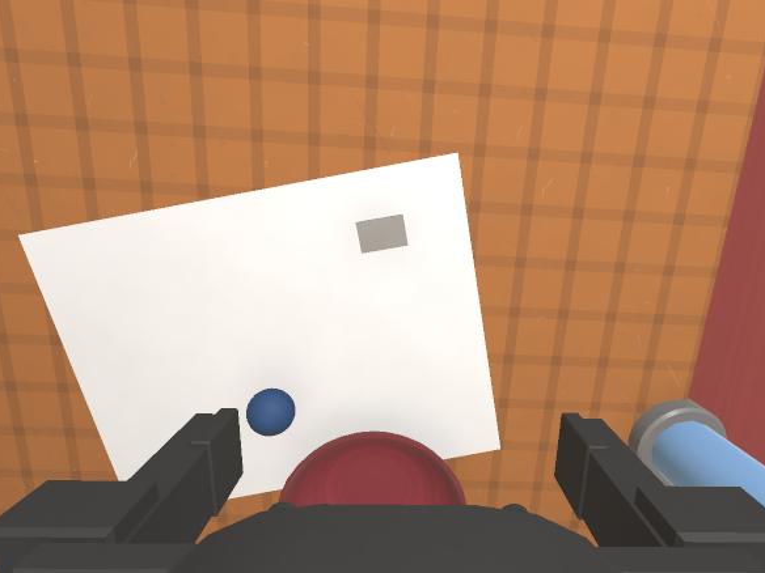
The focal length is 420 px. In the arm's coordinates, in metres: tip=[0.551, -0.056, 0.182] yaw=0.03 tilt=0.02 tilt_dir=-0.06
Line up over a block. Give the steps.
Block: pixel (381, 233)
Going straight down, the gripper lands at: (396, 283)
Offset right in the picture ≈ -0.012 m
Offset up in the picture ≈ 0.046 m
Picture right, in the arm's axes = (cos(yaw), sin(yaw)) = (cos(0.03), sin(0.03)) = (1.000, 0.030)
Picture up, in the arm's axes = (-sin(yaw), cos(yaw)) = (-0.030, 1.000)
Move = offset right × picture right + offset up × picture up = -0.012 × (1.000, 0.030) + 0.046 × (-0.030, 1.000) = (-0.013, 0.046) m
New position = tip + move = (0.551, -0.056) + (-0.013, 0.046) = (0.538, -0.010) m
Distance to move = √((-0.013)² + 0.046²) = 0.048 m
Lined up to begin with (within 0.02 m)? 0.048 ≥ 0.02, so no
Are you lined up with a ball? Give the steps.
Ball: pixel (270, 412)
Going straight down, the gripper lands at: (396, 283)
Offset right in the picture ≈ -0.106 m
Offset up in the picture ≈ -0.109 m
Picture right, in the arm's axes = (cos(yaw), sin(yaw)) = (cos(0.03), sin(0.03)) = (1.000, 0.030)
Picture up, in the arm's axes = (-sin(yaw), cos(yaw)) = (-0.030, 1.000)
Move = offset right × picture right + offset up × picture up = -0.106 × (1.000, 0.030) + (-0.109) × (-0.030, 1.000) = (-0.103, -0.112) m
New position = tip + move = (0.551, -0.056) + (-0.103, -0.112) = (0.448, -0.168) m
Distance to move = √((-0.103)² + (-0.112)²) = 0.152 m
Lined up (within 0.02 m)? 0.152 ≥ 0.02, so no
